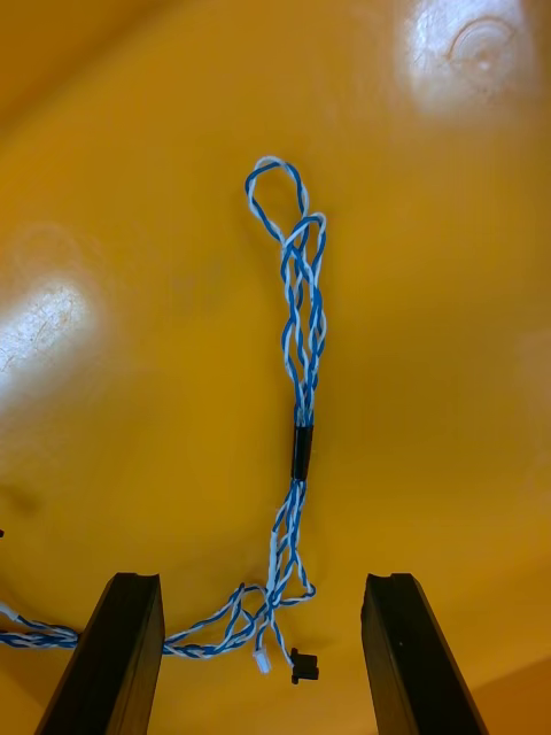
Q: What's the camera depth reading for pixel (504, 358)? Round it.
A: 0.14 m
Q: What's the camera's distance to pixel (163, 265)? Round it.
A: 0.13 m
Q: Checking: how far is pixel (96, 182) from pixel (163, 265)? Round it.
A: 0.03 m
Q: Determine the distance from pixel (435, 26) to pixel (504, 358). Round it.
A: 0.10 m
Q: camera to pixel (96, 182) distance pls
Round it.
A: 0.13 m
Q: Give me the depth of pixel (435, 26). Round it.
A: 0.12 m
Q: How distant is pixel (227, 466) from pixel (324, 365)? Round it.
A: 0.05 m
